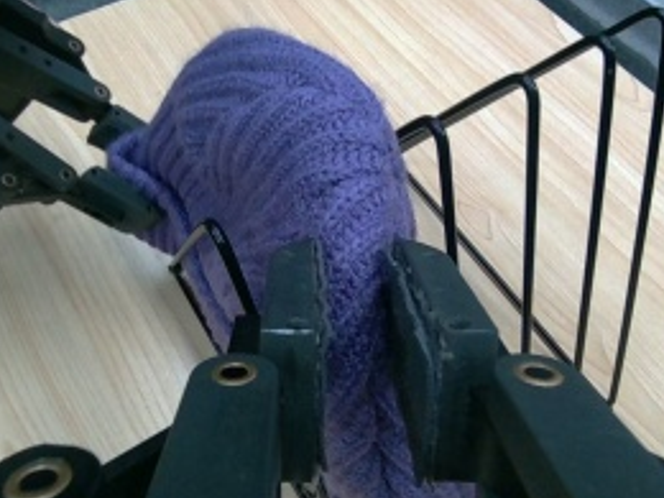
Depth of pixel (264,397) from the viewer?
6.4cm.

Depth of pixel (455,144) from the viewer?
37.4cm.

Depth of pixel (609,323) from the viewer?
31.6cm.

